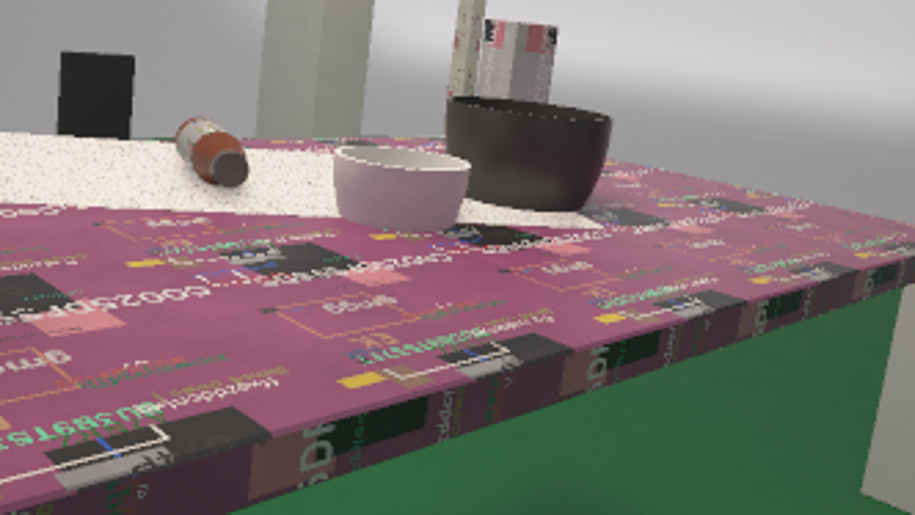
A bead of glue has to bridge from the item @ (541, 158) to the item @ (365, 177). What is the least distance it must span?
2.4 in.
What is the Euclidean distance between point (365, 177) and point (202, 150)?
6.3 in.
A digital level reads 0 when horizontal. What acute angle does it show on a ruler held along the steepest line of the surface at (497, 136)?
87 deg.
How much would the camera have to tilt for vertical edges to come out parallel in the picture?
14 deg.
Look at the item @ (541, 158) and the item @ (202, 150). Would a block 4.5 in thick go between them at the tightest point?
Yes.
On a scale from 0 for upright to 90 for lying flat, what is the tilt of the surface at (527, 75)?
0 deg.
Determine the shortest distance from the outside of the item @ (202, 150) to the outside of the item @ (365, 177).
2.8 in.
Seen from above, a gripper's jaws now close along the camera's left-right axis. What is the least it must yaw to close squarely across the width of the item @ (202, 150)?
28 deg.
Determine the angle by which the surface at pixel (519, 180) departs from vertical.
15 deg.
